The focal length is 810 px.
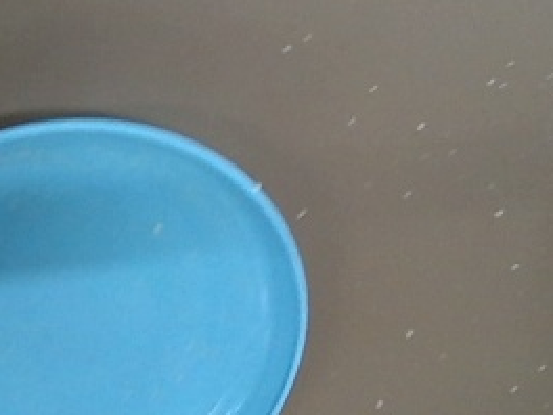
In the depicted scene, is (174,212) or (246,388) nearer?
(174,212)

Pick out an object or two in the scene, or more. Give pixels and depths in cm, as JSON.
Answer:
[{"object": "blue plate", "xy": [51, 332], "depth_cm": 31.7}]

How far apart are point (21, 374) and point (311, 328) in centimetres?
13.4

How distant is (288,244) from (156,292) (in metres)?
0.06

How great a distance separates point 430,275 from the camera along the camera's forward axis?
400 mm

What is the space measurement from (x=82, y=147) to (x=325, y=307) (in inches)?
5.85

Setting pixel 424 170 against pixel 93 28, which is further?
pixel 424 170

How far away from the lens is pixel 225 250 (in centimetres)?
33.1

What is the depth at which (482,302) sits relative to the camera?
0.42 metres

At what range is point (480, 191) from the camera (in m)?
0.39

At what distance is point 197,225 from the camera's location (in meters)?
0.32

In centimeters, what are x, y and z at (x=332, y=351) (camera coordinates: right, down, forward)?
(2.5, 6.8, 39.4)

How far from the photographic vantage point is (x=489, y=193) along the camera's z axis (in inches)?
15.54

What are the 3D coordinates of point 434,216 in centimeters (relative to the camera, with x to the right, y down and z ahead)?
(7.0, 0.4, 38.6)

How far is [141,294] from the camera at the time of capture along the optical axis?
32.8 centimetres

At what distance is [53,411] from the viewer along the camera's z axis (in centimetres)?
33.3

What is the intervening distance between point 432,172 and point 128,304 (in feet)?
0.48

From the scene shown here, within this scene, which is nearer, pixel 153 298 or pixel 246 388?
pixel 153 298
